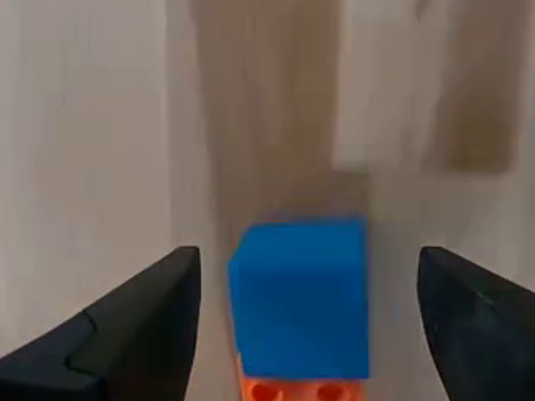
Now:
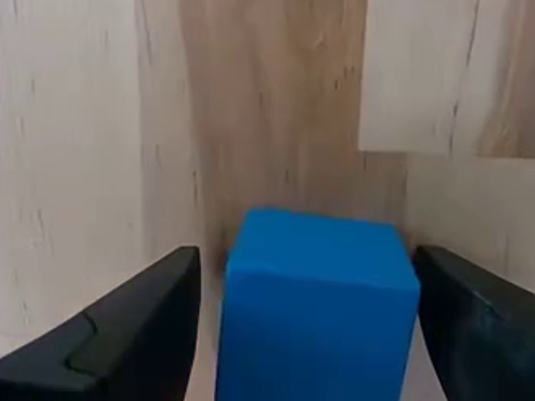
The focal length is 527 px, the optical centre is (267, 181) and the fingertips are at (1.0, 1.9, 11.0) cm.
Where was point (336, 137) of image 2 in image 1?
[315, 158]
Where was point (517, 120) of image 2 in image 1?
[456, 143]
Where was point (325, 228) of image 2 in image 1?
[305, 227]
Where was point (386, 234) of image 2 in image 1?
[352, 231]
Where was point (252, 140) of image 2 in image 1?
[252, 159]
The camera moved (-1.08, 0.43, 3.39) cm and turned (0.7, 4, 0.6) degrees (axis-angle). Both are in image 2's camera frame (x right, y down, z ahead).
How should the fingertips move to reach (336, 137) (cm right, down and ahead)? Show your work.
In image 1: (315, 158)
Lens distortion: small
With the camera's turn undone = (315, 158) rotated by (-0.7, -4, -0.6) degrees = (278, 164)
Shift in x = 278 - 336 = -58 px
Pixels from centre = 278 - 267 = 11 px
Depth = (focal length · move right - pixels from centre · move ahead) / shift = (527 · (-1.08) - 11 · 3.39) / (-58) = (-569.16 - 37.29) / (-58) = -606.45 / (-58) = 10.5 cm
Right of the camera = (x - centre x) · depth / focal length = (336 - 267) · 10.5 / 527 = 1.4 cm
Down from the camera = (y - centre y) · depth / focal length = (137 - 181) · 10.5 / 527 = -0.9 cm
Offset = (right, down, depth) - fingertips = (1.4, -0.9, 10.5) - (1.0, 1.9, 11.0) = (0.4, -2.8, -0.5) cm
Between the fingers? no
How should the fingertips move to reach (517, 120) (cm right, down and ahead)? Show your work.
In image 1: (456, 143)
Lens distortion: small
With the camera's turn undone = (456, 143) rotated by (-0.7, -4, -0.6) degrees = (415, 148)
Shift in x = 415 - 517 = -102 px
Pixels from centre = 415 - 267 = 148 px
Depth = (focal length · move right - pixels from centre · move ahead) / shift = (527 · (-1.08) - 148 · 3.39) / (-102) = (-569.16 - 501.72) / (-102) = -1070.88 / (-102) = 10.5 cm
Right of the camera = (x - centre x) · depth / focal length = (517 - 267) · 10.5 / 527 = 5.0 cm
Down from the camera = (y - centre y) · depth / focal length = (120 - 181) · 10.5 / 527 = -1.2 cm
Offset = (right, down, depth) - fingertips = (5.0, -1.2, 10.5) - (1.0, 1.9, 11.0) = (4.0, -3.1, -0.5) cm
Between the fingers? no
